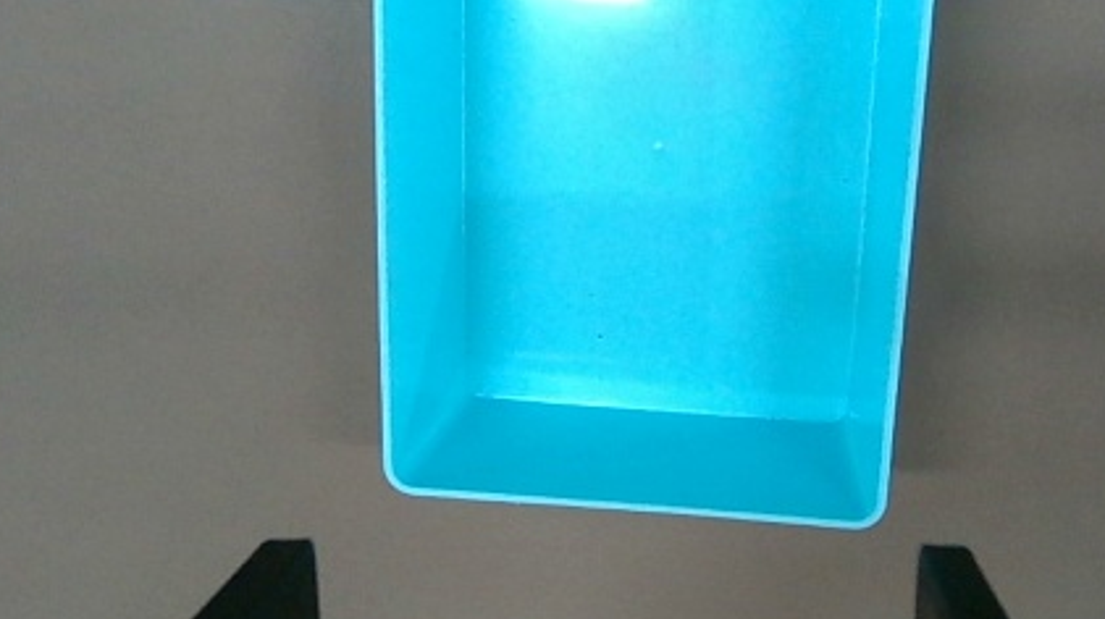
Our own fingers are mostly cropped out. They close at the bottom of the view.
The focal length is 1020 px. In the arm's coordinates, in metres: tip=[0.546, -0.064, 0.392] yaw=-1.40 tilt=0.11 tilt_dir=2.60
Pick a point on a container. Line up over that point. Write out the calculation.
Container: at (652, 11)
Spot straight below the gripper: (716, 205)
Offset right in the picture: about -0.032 m
Offset up in the picture: about 0.105 m
Picture right, in the arm's axes = (cos(yaw), sin(yaw)) = (cos(-1.40), sin(-1.40)) = (0.170, -0.985)
Picture up, in the arm's axes = (-sin(yaw), cos(yaw)) = (0.985, 0.170)
Move = offset right * picture right + offset up * picture up = -0.032 * (0.170, -0.985) + 0.105 * (0.985, 0.170) = (0.098, 0.049) m
Target = tip + move = (0.546, -0.064) + (0.098, 0.049) = (0.644, -0.015) m
Distance to move = sqrt(0.098^2 + 0.049^2) = 0.110 m
Lined up already (within 0.02 m)? 0.110 >= 0.02, so no
